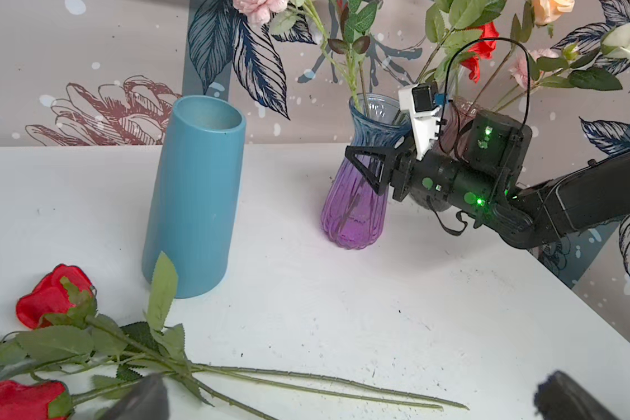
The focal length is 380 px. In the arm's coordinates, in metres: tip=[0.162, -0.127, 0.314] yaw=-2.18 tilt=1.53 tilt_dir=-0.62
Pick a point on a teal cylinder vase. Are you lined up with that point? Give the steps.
Teal cylinder vase: at (196, 184)
Where the gripper would land, going straight down: below the image
Error right in the image: about -0.113 m
Error up in the image: about 0.271 m
Image right, in the arm's axes = (cos(yaw), sin(yaw)) = (cos(-2.18), sin(-2.18)) = (-0.572, -0.820)
Image up, in the arm's axes = (-sin(yaw), cos(yaw)) = (0.820, -0.572)
Move = error right * image right + error up * image up = -0.113 * (-0.572, -0.820) + 0.271 * (0.820, -0.572) = (0.287, -0.062) m
Goal = tip + move = (0.162, -0.127) + (0.287, -0.062) = (0.449, -0.189) m
Length of the move = sqrt(0.287^2 + (-0.062)^2) = 0.294 m
Lined up (within 0.02 m)? 0.294 >= 0.02, so no
